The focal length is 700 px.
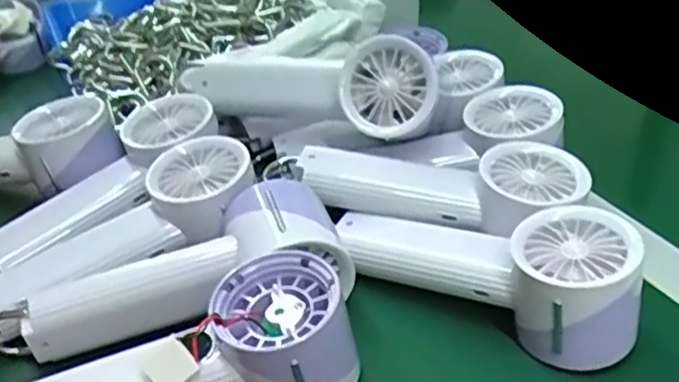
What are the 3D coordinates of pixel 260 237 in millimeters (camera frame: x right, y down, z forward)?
(-42, 25, 374)

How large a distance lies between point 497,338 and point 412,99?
0.154 metres

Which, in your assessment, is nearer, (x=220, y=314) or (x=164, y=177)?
(x=220, y=314)

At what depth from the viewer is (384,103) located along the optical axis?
1.449 feet

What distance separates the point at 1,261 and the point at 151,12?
293 mm

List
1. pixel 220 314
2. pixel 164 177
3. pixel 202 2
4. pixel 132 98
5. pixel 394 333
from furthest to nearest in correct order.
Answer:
1. pixel 202 2
2. pixel 132 98
3. pixel 164 177
4. pixel 394 333
5. pixel 220 314

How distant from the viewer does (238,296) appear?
34.7 cm

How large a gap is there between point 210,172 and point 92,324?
110mm

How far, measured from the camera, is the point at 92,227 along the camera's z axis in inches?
16.78

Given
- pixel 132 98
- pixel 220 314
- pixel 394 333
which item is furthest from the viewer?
pixel 132 98

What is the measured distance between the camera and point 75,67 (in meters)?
0.582

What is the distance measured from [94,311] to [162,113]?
164 millimetres

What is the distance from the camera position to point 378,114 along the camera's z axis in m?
0.442

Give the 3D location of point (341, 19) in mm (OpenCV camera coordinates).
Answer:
(2, -134, 553)

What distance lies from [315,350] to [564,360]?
133 mm

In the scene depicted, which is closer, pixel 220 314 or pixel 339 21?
pixel 220 314

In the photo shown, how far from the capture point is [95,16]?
74.1cm

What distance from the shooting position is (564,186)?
1.322ft

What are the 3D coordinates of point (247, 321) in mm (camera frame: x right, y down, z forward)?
(-44, 62, 338)

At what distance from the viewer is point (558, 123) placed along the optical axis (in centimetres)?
44.5

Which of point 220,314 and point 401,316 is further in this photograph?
point 401,316

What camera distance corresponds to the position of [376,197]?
1.444ft

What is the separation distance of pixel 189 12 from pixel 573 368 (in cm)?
43.3
